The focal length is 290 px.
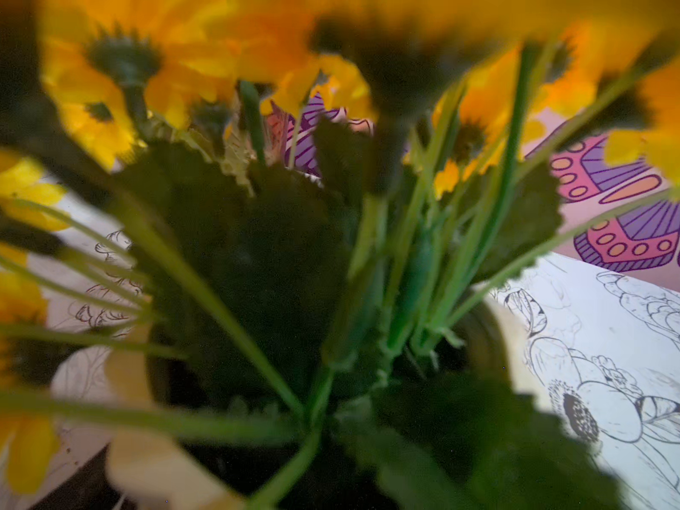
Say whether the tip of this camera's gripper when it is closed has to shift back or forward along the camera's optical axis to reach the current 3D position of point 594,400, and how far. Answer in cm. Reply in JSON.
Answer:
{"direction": "forward", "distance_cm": 7.1}

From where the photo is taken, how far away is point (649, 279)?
0.999ft

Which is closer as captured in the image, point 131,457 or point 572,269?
point 131,457

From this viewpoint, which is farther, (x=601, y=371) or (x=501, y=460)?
(x=601, y=371)

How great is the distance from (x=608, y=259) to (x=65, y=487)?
1.361 feet

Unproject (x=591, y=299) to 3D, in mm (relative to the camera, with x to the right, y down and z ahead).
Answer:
(198, 33, 240)

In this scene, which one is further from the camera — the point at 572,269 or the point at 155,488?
the point at 572,269

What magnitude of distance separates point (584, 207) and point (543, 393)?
0.705ft

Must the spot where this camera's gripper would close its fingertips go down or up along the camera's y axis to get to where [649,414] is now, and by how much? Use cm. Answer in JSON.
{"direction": "down", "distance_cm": 3.2}

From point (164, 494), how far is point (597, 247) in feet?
1.280

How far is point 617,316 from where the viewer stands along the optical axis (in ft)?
0.754

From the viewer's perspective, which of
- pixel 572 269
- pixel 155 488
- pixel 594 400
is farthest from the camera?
pixel 572 269

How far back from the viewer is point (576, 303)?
0.232 meters

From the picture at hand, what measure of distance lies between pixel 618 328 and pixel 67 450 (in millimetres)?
323

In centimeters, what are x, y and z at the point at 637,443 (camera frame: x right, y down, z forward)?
(14.7, 8.7, 15.3)

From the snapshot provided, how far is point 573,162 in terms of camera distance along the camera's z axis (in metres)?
0.280

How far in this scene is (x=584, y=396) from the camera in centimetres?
16.8

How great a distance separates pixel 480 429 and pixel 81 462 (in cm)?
13.3

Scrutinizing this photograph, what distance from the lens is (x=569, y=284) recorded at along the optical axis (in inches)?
9.87

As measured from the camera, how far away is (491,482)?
1.92 inches

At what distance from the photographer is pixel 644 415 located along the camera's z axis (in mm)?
167

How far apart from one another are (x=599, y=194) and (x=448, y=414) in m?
0.327

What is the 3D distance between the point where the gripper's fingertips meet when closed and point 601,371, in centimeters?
18.6

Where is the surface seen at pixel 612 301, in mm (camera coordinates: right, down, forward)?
(217, 34, 244)

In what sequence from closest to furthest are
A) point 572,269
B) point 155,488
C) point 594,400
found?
point 155,488
point 594,400
point 572,269

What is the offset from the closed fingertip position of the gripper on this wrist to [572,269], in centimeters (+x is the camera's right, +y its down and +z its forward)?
(21.3, -3.7, 17.3)

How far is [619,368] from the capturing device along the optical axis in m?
0.189
